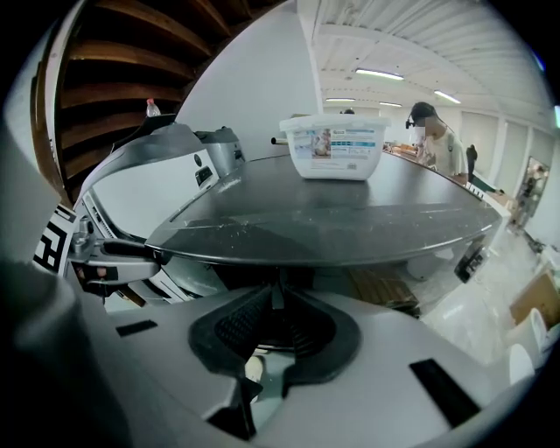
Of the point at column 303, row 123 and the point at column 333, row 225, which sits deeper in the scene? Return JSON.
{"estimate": "point at column 303, row 123"}

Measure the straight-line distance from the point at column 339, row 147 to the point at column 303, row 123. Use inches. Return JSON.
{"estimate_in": 2.5}

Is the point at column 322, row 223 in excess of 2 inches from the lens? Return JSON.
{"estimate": true}

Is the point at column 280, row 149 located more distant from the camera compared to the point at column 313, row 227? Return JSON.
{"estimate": true}

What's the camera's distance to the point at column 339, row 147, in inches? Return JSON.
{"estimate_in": 6.6}

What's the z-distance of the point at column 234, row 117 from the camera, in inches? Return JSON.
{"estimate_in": 43.4}

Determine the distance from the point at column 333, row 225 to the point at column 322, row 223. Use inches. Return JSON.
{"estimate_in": 0.4}

